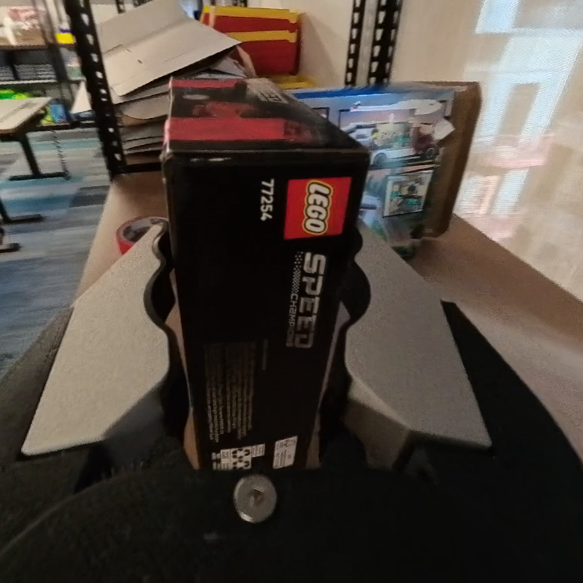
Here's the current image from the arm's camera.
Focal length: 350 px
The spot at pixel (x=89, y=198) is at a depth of 125 inches.
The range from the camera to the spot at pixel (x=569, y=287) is 19 inches.
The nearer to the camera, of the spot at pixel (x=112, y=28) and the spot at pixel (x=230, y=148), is the spot at pixel (x=230, y=148).
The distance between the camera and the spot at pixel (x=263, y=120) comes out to 4 inches.
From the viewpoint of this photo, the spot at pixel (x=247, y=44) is 43 inches away.
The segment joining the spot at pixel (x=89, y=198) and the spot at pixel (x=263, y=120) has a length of 147 inches.
